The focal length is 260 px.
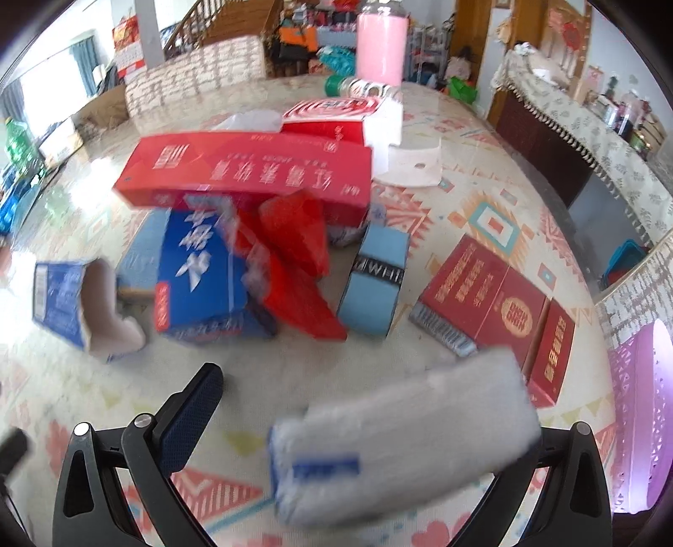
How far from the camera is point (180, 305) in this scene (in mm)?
95

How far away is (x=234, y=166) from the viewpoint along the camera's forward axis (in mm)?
103

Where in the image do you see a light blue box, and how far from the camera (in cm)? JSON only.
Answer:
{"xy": [374, 278], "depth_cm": 12.3}

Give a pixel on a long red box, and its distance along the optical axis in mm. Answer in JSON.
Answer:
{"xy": [253, 173], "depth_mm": 103}

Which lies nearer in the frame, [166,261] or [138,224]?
[166,261]

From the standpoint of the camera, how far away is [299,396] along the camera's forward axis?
0.110 meters

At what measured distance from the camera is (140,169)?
97mm

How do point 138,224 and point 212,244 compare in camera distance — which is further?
point 138,224

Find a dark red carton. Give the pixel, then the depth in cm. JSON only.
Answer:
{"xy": [484, 299], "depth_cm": 10.9}

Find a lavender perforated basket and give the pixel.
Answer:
[644, 421]

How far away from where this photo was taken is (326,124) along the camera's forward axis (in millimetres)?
157

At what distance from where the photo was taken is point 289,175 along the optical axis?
10.5 cm

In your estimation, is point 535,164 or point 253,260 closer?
point 253,260

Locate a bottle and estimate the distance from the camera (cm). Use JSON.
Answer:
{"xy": [362, 86], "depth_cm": 25.5}

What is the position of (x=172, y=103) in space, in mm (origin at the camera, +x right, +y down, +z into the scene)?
(-391, -460, 417)

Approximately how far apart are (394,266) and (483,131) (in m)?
0.326

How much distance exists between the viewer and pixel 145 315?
5.11 inches

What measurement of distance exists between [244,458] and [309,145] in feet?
0.490

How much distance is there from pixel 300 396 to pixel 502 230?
0.602ft

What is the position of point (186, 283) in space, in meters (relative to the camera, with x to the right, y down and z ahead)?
(-0.063, -0.003, 0.099)

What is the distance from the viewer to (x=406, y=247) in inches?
5.16

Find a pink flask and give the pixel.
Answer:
(381,42)

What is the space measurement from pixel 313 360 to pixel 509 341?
0.094 m
